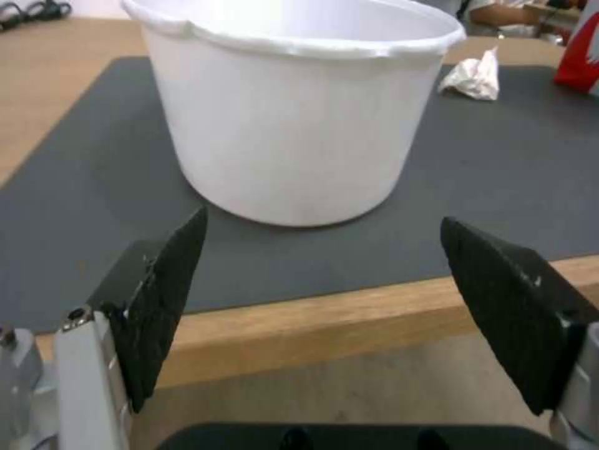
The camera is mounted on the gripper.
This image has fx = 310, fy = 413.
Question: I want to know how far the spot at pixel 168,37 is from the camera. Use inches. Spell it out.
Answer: seven inches

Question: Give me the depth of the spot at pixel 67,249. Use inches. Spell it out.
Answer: seven inches

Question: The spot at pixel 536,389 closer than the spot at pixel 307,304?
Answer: yep

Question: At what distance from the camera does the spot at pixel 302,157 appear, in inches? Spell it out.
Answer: seven inches

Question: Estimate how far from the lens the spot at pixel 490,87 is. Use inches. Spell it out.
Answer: seventeen inches

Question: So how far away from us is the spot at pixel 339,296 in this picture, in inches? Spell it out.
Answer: seven inches

